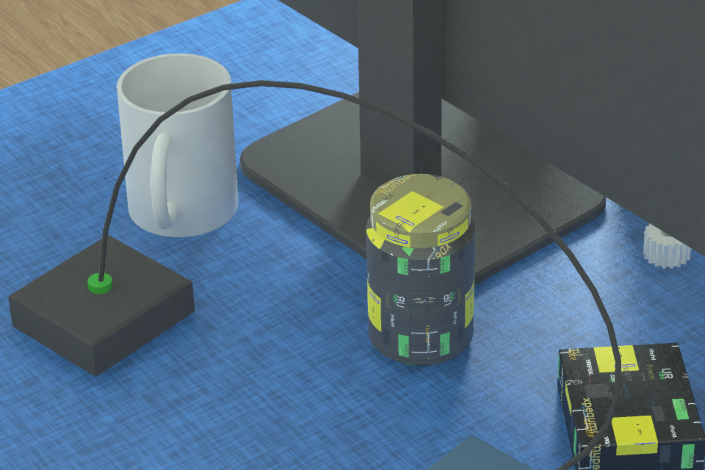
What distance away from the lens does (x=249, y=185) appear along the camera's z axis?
63.11 inches

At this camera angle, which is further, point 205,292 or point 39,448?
point 205,292

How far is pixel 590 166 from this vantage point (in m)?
1.435

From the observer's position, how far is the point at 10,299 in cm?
146.4

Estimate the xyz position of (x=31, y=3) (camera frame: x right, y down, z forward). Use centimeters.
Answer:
(-46.9, -33.9, 338.5)

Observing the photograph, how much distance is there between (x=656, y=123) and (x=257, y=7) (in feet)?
1.671

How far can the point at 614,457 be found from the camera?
133.9cm

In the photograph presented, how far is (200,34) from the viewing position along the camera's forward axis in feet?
5.794

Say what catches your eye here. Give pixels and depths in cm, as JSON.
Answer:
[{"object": "monitor", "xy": [526, 85], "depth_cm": 145.3}, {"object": "mug", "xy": [182, 149], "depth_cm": 151.4}]

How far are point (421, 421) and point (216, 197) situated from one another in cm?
24.3

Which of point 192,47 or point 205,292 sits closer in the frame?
point 205,292

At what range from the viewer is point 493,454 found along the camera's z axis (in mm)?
1300

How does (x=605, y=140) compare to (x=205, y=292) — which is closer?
(x=605, y=140)

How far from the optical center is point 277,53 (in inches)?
68.57

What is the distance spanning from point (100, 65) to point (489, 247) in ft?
1.228

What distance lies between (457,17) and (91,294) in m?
0.292

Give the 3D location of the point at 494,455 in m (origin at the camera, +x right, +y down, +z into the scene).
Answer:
(0.080, 0.124, 1.299)

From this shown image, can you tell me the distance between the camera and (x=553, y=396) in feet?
4.641
